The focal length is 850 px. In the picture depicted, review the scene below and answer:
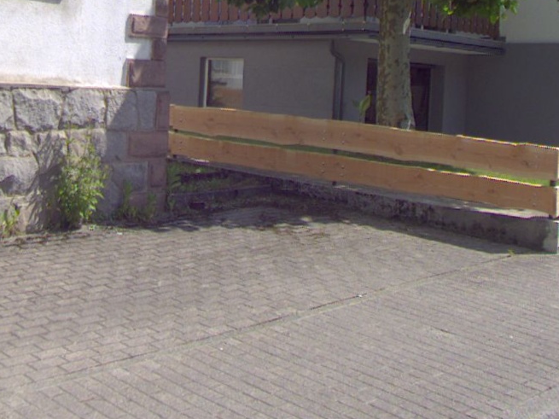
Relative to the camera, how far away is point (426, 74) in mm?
16290

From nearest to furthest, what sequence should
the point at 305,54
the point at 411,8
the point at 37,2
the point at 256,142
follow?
the point at 37,2
the point at 256,142
the point at 411,8
the point at 305,54

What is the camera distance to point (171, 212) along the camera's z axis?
755cm

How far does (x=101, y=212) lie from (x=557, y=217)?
12.4ft

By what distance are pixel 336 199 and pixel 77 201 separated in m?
3.00

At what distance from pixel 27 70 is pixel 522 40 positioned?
1092 centimetres

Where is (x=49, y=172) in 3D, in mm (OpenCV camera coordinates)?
(-1798, -254, 6492)

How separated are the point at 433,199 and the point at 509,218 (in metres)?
0.68

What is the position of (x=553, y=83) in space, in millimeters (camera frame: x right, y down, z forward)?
(4393, -2044, 14989)

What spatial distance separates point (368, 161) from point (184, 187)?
6.05ft

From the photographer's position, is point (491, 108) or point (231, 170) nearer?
point (231, 170)

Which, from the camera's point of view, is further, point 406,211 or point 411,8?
point 411,8

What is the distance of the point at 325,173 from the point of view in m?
8.84

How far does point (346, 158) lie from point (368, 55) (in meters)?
4.98

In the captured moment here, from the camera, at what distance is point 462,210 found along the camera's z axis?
8.13 meters

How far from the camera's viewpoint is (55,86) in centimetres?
639

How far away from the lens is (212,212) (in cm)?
768

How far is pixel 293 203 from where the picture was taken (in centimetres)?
847

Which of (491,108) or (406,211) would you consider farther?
(491,108)

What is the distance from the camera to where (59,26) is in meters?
6.43

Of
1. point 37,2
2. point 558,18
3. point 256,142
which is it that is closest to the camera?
point 37,2

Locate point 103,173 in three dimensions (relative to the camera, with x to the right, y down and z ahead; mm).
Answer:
(-1410, -263, 6760)

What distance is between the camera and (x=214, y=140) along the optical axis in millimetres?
9463
